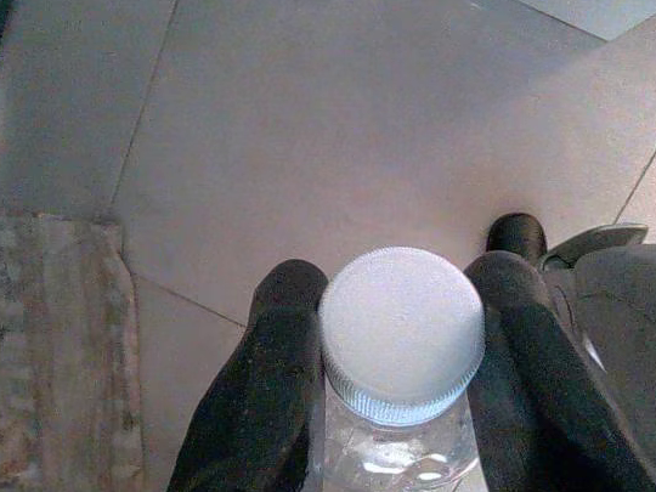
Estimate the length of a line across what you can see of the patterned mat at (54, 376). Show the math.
Actual size: about 37.9 cm
Endpoints: (54, 218), (54, 486)
Size in the image = 486 - 218 = 268 px
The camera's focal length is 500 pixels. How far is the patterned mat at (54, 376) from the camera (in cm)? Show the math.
Depth = focal length * actual size / size in the image = 500 * 37.9 / 268 = 70.7 cm
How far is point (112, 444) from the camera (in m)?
0.685
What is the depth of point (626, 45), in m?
0.537
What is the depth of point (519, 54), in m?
0.552
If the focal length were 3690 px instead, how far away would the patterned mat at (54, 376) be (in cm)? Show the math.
Depth = focal length * actual size / size in the image = 3690 * 37.9 / 268 = 521.8 cm
